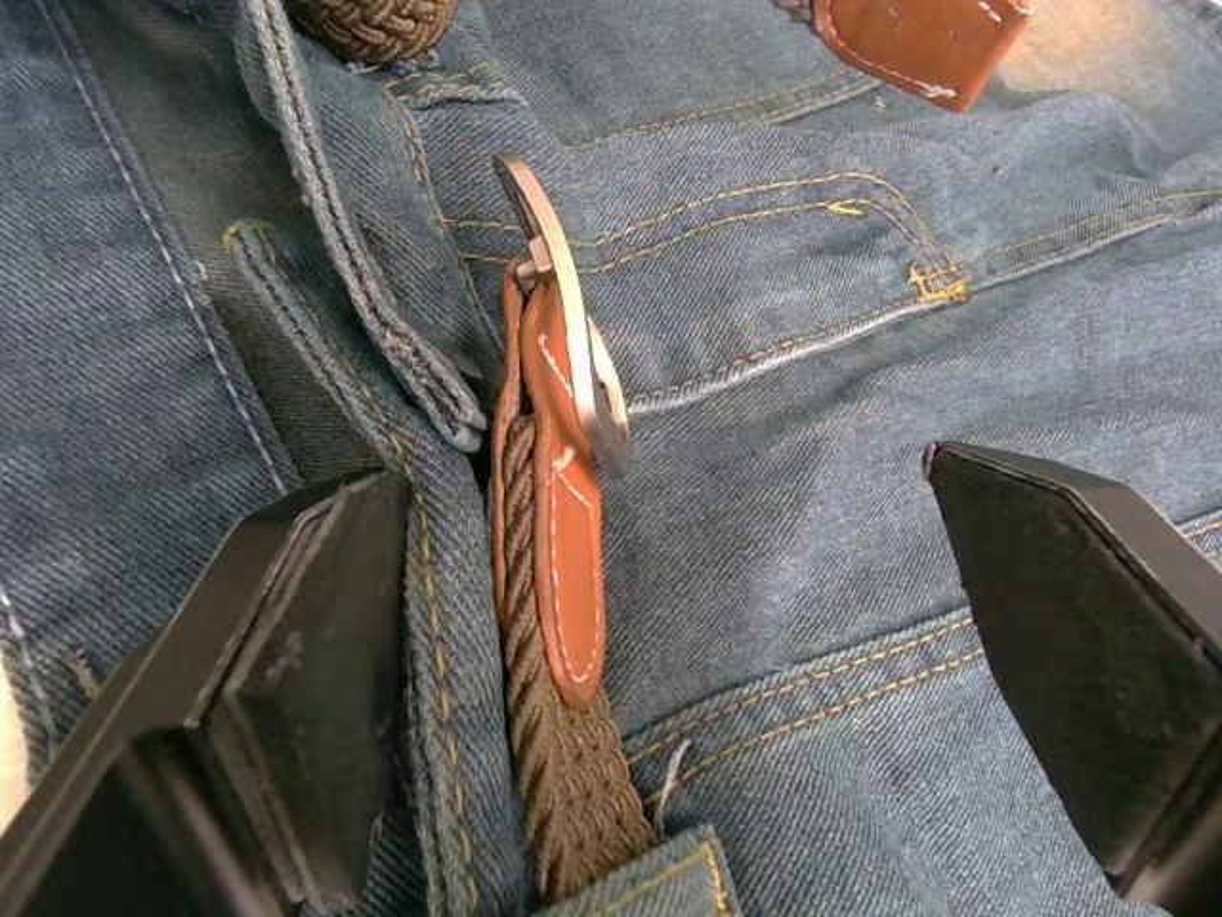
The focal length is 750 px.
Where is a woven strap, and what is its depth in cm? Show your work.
Pixel: (363, 29)
Opposite edges: (310, 31), (443, 31)
Size in pixels = 443 - 310 = 133 px
Physical size: about 2.5 cm
Depth = focal length * physical size / size in pixels = 750 * 2.5 / 133 = 14.1 cm
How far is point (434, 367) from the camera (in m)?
0.093
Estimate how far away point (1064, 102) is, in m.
0.226
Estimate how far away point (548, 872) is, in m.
0.080
